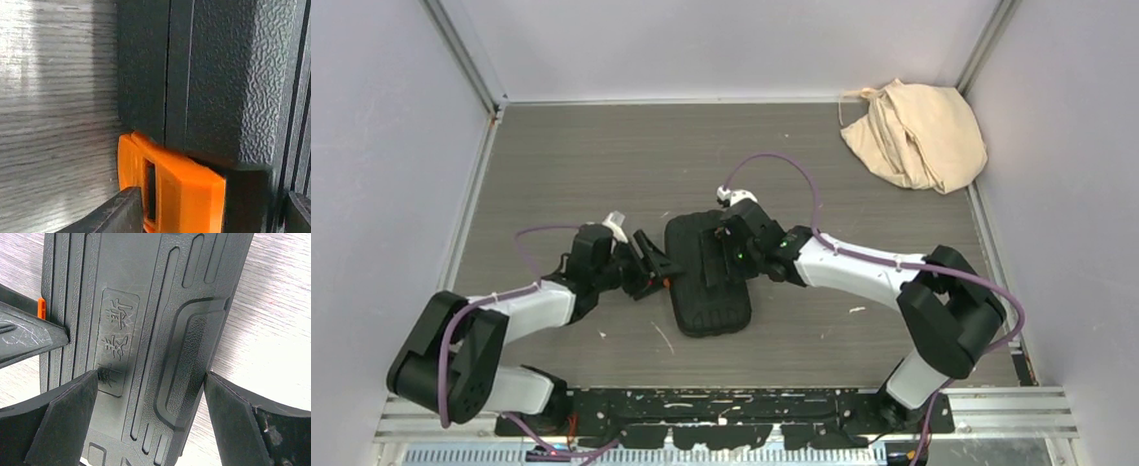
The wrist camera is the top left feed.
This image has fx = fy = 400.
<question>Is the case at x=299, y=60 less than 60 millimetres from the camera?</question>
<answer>No</answer>
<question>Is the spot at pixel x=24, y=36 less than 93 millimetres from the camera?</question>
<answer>No</answer>
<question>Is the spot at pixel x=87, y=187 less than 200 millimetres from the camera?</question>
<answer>Yes</answer>
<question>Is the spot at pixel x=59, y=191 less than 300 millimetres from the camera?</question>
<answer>Yes</answer>
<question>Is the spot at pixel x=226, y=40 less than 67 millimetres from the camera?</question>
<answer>No</answer>
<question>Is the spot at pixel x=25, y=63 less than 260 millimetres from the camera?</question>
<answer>Yes</answer>
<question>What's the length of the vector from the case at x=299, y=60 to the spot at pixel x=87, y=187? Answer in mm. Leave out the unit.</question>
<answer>93</answer>
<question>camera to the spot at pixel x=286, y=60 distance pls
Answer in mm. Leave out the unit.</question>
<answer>111</answer>
